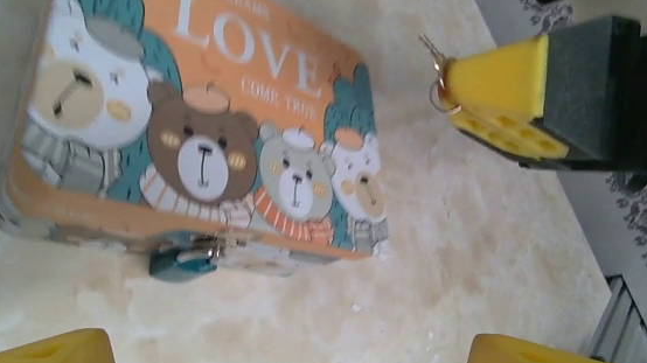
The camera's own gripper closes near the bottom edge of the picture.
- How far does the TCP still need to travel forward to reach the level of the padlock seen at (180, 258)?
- 10.6 cm
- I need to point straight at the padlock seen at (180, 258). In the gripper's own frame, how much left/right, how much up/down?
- 5.1 cm to the left, 5.0 cm down
